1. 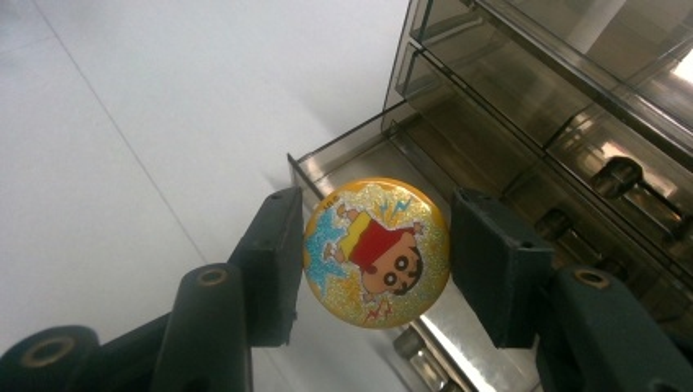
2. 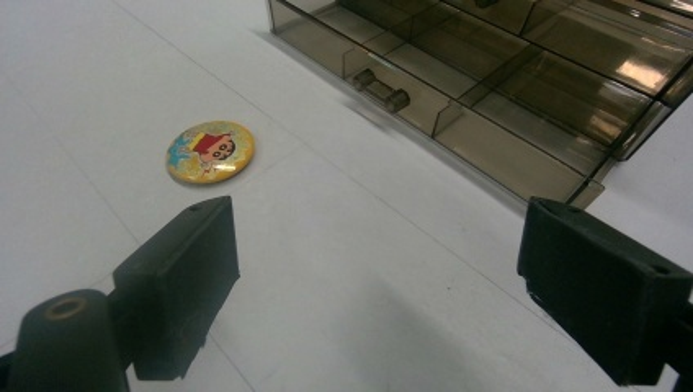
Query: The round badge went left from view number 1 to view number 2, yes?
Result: yes
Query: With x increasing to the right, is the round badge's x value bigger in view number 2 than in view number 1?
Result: no
